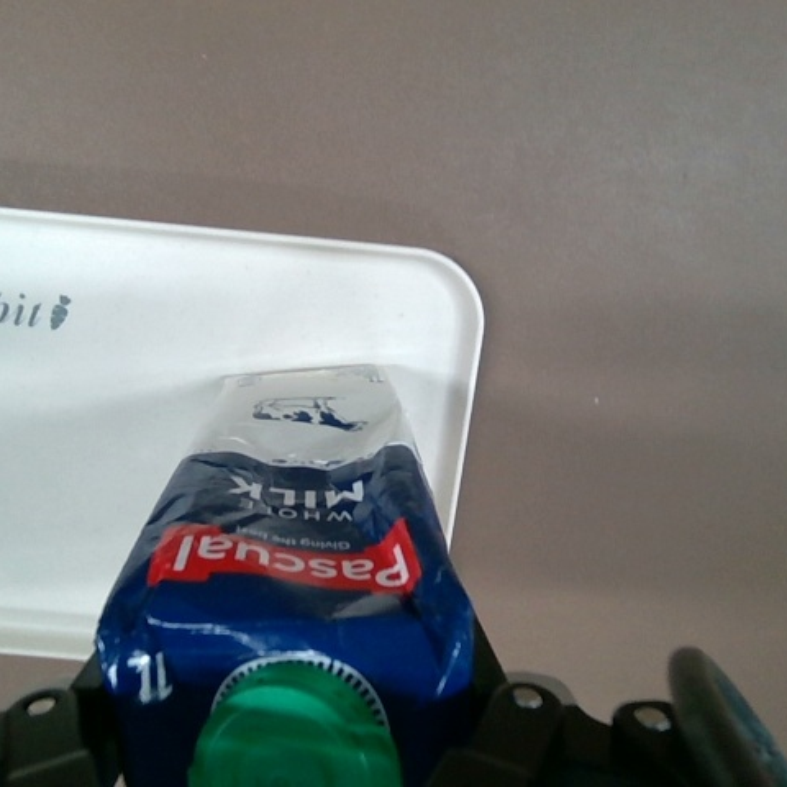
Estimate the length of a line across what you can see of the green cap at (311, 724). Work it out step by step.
Actual size ~ 2.8 cm
Endpoints: (205, 724), (382, 724)
Size in the image = 382 - 205 = 177 px
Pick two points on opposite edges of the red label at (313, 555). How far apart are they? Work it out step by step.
Actual size ~ 5.1 cm
Endpoints: (153, 555), (415, 555)
Size in the image = 415 - 153 = 262 px
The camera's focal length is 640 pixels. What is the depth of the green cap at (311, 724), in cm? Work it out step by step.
Depth = focal length * actual size / size in the image = 640 * 2.8 / 177 = 10.1 cm
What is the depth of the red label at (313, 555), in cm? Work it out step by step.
Depth = focal length * actual size / size in the image = 640 * 5.1 / 262 = 12.5 cm
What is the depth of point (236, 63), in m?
0.27
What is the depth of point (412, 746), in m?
0.11
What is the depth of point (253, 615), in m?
0.11
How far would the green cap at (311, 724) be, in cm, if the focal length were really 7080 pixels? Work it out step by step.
Depth = focal length * actual size / size in the image = 7080 * 2.8 / 177 = 112.0 cm
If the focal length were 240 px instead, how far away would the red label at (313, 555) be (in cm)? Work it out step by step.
Depth = focal length * actual size / size in the image = 240 * 5.1 / 262 = 4.7 cm
